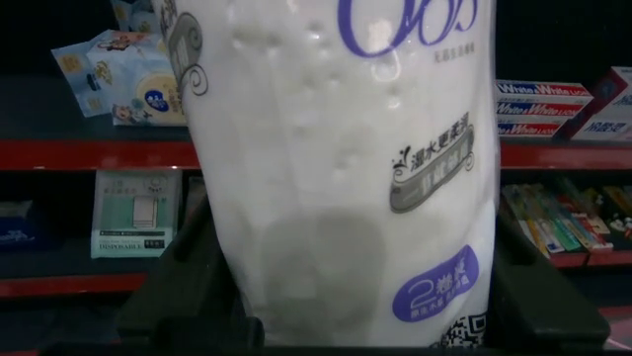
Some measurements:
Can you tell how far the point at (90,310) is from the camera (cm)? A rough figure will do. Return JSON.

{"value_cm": 100}

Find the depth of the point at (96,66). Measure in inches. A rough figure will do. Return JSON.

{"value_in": 15}

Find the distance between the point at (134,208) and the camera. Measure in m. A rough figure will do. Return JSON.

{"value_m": 0.75}

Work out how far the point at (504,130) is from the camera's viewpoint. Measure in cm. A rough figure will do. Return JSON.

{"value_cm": 51}

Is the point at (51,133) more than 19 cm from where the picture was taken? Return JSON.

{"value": true}

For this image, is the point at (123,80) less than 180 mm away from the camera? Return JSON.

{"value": false}

